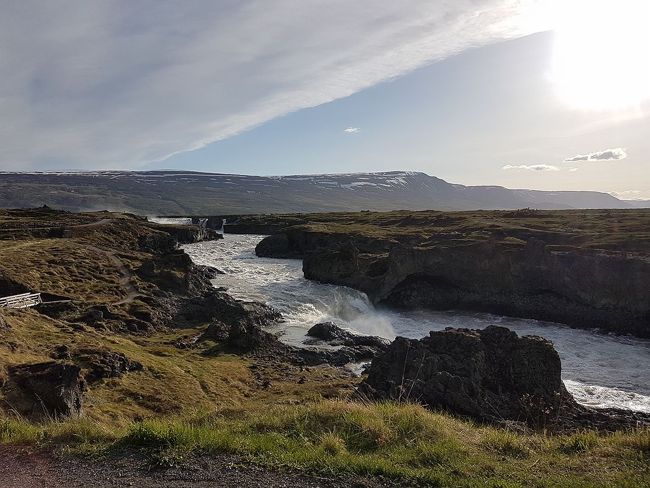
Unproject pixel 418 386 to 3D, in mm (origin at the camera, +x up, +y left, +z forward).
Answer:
(-5745, -3776, 15922)

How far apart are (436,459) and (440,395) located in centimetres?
756

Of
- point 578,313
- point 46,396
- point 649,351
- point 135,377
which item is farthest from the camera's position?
point 578,313

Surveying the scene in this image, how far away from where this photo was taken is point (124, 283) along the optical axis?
39.6 m

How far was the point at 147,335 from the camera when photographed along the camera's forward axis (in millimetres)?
29312

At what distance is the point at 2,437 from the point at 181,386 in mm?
11552

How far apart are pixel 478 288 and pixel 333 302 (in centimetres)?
1799

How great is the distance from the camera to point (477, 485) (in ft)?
22.9

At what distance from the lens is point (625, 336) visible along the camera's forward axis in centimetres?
3725

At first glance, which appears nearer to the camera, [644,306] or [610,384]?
[610,384]

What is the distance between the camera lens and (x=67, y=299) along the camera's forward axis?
31266 millimetres

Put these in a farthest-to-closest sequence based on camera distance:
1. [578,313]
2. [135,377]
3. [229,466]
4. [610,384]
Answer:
[578,313] → [610,384] → [135,377] → [229,466]

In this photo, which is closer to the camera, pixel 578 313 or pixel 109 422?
pixel 109 422

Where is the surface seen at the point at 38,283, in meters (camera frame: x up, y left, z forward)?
(-3.32, 23.83, 32.84)

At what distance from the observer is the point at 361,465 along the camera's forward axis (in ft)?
25.0

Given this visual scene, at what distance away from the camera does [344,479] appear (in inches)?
289

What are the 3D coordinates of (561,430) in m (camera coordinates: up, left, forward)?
(-6.24, -7.94, 13.22)

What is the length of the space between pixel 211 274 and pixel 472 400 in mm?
47052

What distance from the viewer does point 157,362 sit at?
22.8 meters

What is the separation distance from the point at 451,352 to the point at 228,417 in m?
12.7

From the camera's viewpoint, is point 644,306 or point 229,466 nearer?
point 229,466

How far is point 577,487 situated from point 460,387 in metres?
8.98

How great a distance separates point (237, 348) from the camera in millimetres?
28219
